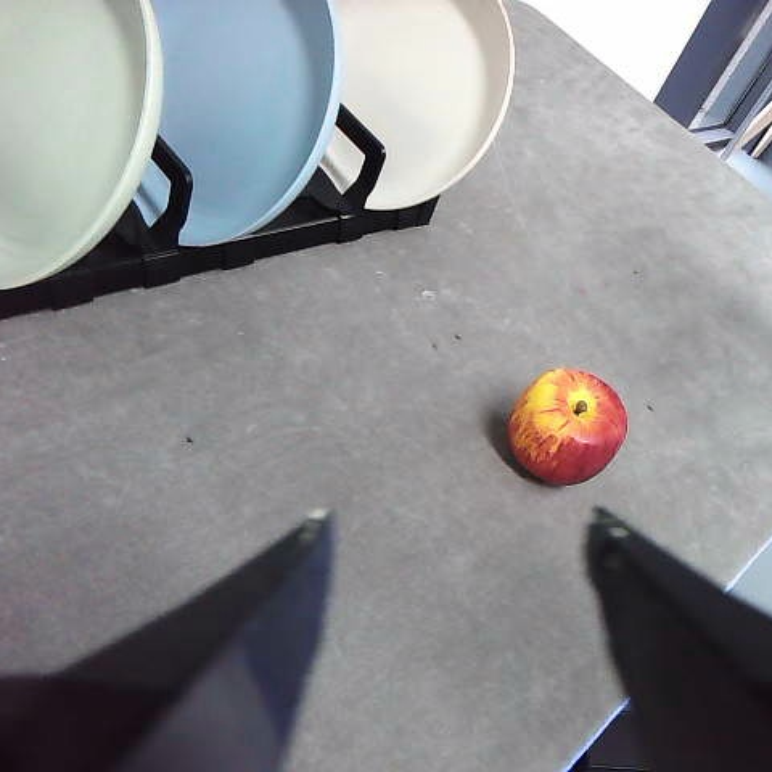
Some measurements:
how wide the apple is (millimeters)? 74 mm
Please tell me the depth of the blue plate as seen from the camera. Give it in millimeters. 472 mm
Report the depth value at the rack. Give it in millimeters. 457 mm
